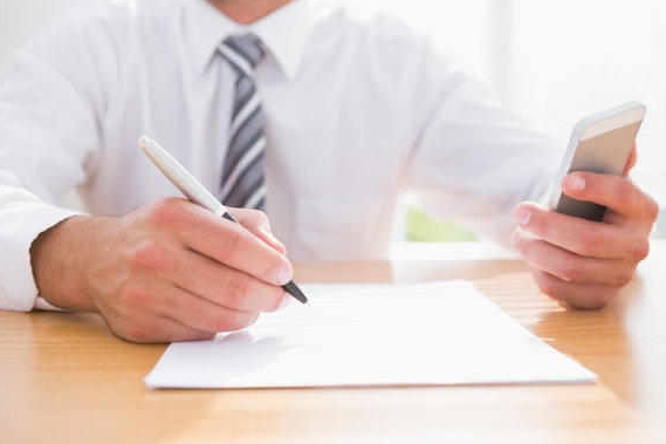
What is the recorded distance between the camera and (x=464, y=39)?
8.13 ft

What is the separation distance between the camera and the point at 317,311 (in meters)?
0.72

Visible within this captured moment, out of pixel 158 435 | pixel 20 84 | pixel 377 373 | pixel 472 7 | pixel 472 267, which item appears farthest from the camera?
pixel 472 7

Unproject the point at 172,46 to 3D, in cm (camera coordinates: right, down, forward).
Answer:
(-30, -33, 131)

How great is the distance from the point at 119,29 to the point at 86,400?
0.99 meters

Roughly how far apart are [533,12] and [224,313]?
2197 mm

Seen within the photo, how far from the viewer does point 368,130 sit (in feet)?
4.52

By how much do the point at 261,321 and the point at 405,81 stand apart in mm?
841

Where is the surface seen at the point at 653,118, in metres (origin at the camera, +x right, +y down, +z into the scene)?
(1.21, -0.39, 2.65)

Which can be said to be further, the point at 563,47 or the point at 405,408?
the point at 563,47

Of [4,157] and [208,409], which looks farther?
[4,157]

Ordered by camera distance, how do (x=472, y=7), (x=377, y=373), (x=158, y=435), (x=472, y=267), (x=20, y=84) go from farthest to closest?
(x=472, y=7) → (x=20, y=84) → (x=472, y=267) → (x=377, y=373) → (x=158, y=435)

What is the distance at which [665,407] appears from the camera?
47cm

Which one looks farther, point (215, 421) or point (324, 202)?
point (324, 202)

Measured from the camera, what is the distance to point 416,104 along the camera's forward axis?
1.41m

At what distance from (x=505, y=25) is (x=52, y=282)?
2.09 meters

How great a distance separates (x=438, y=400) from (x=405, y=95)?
0.99m

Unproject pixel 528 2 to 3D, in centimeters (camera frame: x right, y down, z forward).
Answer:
(69, -77, 247)

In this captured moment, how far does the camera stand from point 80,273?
672 mm

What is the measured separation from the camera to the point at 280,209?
1.34 meters

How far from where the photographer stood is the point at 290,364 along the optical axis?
0.55m

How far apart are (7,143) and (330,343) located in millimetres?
694

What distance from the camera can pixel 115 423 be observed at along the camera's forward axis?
1.44ft
